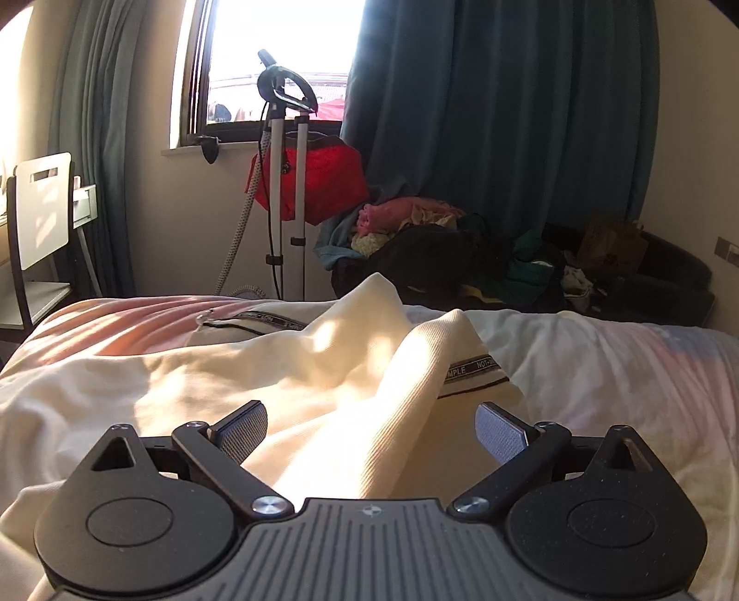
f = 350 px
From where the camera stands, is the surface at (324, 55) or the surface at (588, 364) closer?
the surface at (588, 364)
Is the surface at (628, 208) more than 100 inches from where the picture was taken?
no
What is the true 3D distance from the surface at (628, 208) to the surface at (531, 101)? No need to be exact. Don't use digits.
thirty-one inches
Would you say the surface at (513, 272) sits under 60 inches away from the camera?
yes
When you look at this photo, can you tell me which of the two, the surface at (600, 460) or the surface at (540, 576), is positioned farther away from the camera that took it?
the surface at (600, 460)
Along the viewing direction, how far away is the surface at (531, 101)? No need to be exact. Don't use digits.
forty-four inches
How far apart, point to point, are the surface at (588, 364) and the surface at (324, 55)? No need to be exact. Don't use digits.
sixty inches
